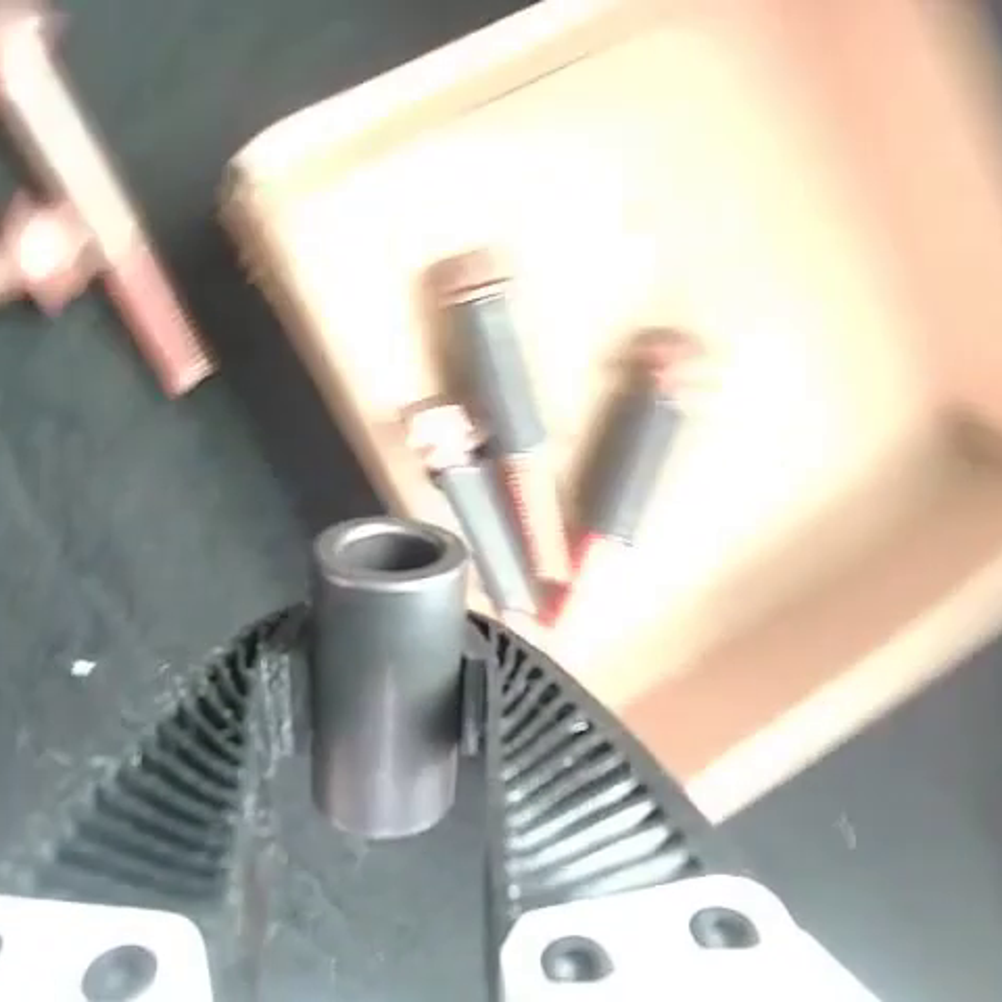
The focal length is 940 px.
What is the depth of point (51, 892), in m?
0.080
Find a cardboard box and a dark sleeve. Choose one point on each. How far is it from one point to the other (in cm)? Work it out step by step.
Cardboard box: pixel (735, 232), depth ≈ 24.6 cm
Dark sleeve: pixel (387, 669), depth ≈ 11.4 cm
Difference in the image plane ≈ 12.3 cm
Depth difference = 24.6 - 11.4 = 13.2 cm
Distance = √(difference in the image plane² + depth difference²) = √(12.3² + 13.2²) = 18.0 cm
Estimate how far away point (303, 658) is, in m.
0.122
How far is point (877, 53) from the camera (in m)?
0.218
